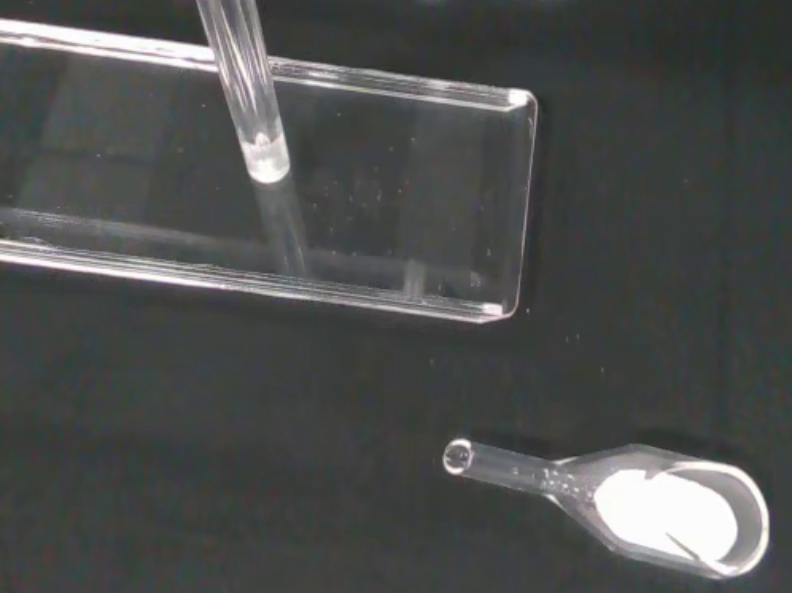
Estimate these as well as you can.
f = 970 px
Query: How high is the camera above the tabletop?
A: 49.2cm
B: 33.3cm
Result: B: 33.3cm
